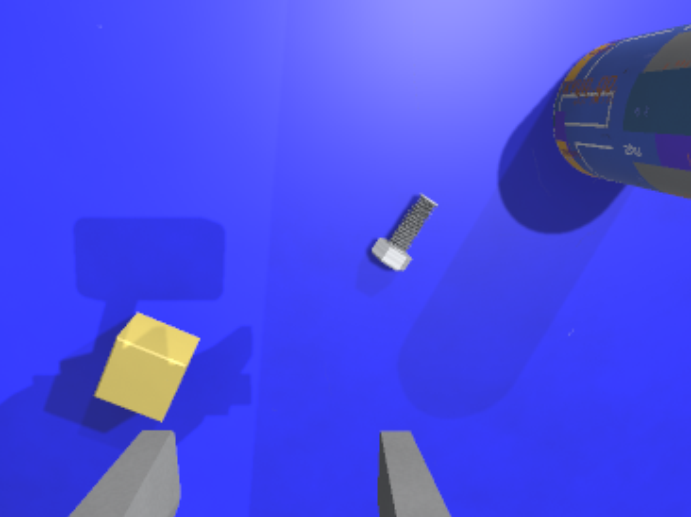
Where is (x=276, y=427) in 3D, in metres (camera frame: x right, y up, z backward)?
(-0.043, -0.106, -0.328)

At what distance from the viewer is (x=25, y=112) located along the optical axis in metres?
0.27

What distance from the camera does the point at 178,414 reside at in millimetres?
321

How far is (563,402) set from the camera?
13.21 inches

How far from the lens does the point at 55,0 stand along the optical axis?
0.864 feet

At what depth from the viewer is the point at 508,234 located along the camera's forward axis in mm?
306

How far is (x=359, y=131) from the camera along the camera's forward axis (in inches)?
11.29

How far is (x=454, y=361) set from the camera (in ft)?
1.06

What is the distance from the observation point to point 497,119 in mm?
290

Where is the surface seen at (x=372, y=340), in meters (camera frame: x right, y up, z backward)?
(0.016, -0.050, -0.317)
